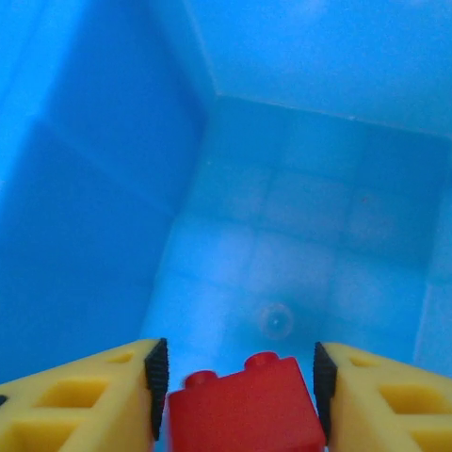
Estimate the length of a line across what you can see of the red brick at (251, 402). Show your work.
Physical size ≈ 3.2 cm
Edges: (168, 402), (311, 402)
Size in pixels = 311 − 168 = 143 px
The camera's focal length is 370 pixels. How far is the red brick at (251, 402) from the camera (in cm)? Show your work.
Distance = focal length × physical size / size in pixels = 370 × 3.2 / 143 = 8.3 cm
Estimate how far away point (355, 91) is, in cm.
17.7
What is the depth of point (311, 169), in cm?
18.9
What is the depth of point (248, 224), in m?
0.189
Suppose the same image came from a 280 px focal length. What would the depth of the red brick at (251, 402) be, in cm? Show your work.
Distance = focal length × physical size / size in pixels = 280 × 3.2 / 143 = 6.3 cm
